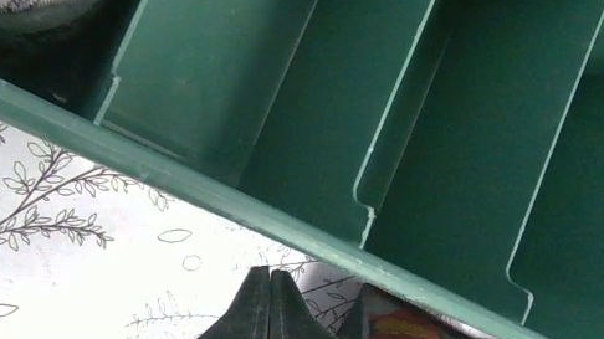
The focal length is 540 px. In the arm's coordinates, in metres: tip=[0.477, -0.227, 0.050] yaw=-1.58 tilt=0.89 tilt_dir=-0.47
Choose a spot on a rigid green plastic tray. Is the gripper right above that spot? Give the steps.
Rigid green plastic tray: pixel (441, 87)
Spot straight below the gripper: (219, 254)
Error right in the image ≈ 0.086 m
Error up in the image ≈ 0.061 m
Image right, in the arm's axes = (cos(yaw), sin(yaw)) = (cos(-1.58), sin(-1.58)) = (-0.009, -1.000)
Image up, in the arm's axes = (-sin(yaw), cos(yaw)) = (1.000, -0.009)
Move = error right × image right + error up × image up = 0.086 × (-0.009, -1.000) + 0.061 × (1.000, -0.009) = (0.060, -0.087) m
Target = tip + move = (0.477, -0.227) + (0.060, -0.087) = (0.537, -0.314) m
Length of the move = √(0.060² + (-0.087)²) = 0.106 m
Lined up (within 0.02 m)? 0.106 ≥ 0.02, so no
